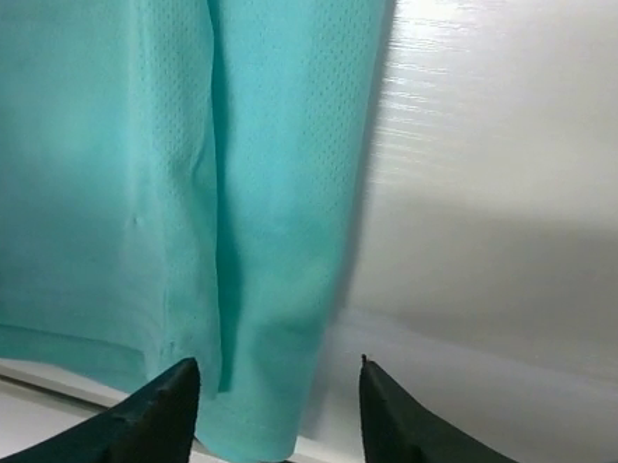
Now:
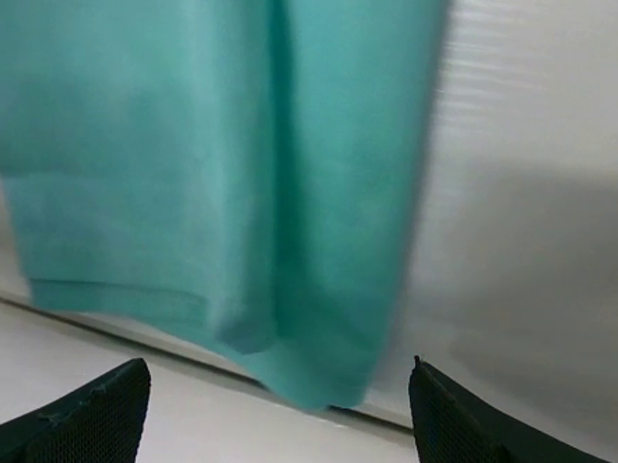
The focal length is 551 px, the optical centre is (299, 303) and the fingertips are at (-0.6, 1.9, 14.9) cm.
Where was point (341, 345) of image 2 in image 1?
[274, 395]
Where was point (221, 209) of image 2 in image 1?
[162, 259]
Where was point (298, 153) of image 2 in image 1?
[238, 215]
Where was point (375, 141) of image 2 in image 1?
[313, 208]
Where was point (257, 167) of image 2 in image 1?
[200, 228]
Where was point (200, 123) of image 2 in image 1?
[139, 182]
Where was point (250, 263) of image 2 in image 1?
[195, 311]
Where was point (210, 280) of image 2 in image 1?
[147, 332]
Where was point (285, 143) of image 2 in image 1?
[223, 203]
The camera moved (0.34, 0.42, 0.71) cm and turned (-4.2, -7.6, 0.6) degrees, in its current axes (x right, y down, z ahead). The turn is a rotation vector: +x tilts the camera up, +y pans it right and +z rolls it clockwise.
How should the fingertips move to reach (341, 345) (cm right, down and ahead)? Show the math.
Match in image 1: (274, 395)
Lens distortion: small
Corrected for the turn = (274, 395) rotated by (4.2, 7.6, -0.6) degrees = (348, 354)
Shift in y = 354 - 345 = 9 px, too small to triangulate
Depth ≈ 17.9 cm
Right of the camera = (x - centre x) * depth / focal length = (341 - 299) * 17.9 / 551 = 1.4 cm
Down from the camera = (y - centre y) * depth / focal length = (345 - 303) * 17.9 / 551 = 1.4 cm
Offset = (right, down, depth) - fingertips = (1.4, 1.4, 17.9) - (-0.6, 1.9, 14.9) = (2.0, -0.5, 3.0) cm
Is that point where the fingertips would close? no
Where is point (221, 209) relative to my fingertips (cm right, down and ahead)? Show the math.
Match in image 1: (162, 259)
Lens distortion: small
Corrected for the turn = (162, 259) rotated by (4.2, 7.6, -0.6) degrees = (236, 221)
Shift in x = 236 - 221 = 15 px
Pixels from centre = 236 - 299 = -63 px
Depth = (focal length * move right - pixels from centre * move ahead) / shift = (551 * 0.34 - (-63) * 0.71) / 15 = (187.34 - (-44.73)) / 15 = 232.07 / 15 = 15.5 cm
Right of the camera = (x - centre x) * depth / focal length = (221 - 299) * 15.5 / 551 = -2.2 cm
Down from the camera = (y - centre y) * depth / focal length = (209 - 303) * 15.5 / 551 = -2.6 cm
Offset = (right, down, depth) - fingertips = (-2.2, -2.6, 15.5) - (-0.6, 1.9, 14.9) = (-1.6, -4.5, 0.6) cm
Is that point where the fingertips would close? no
